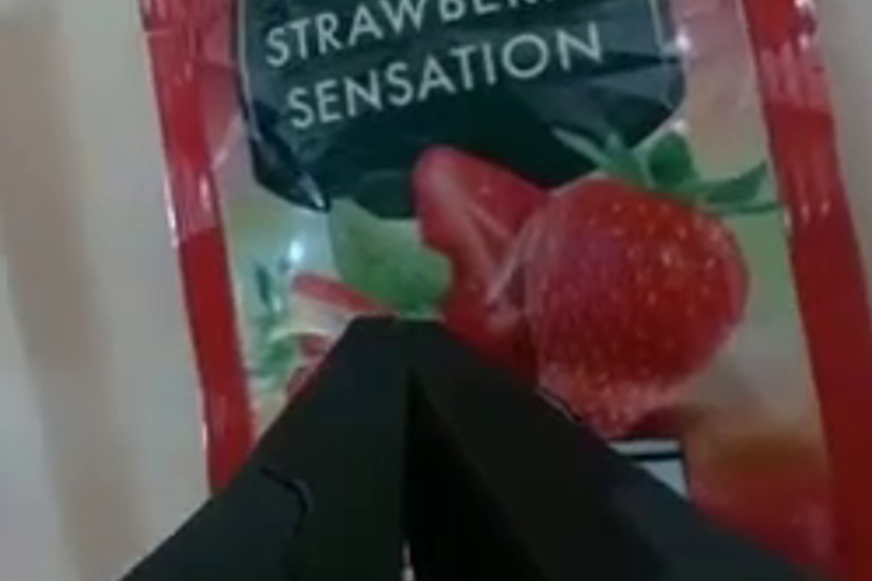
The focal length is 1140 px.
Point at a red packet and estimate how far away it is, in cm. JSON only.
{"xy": [492, 92], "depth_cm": 8.9}
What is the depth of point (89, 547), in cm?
10.7
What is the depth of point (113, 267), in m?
0.106
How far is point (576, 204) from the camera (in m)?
0.087
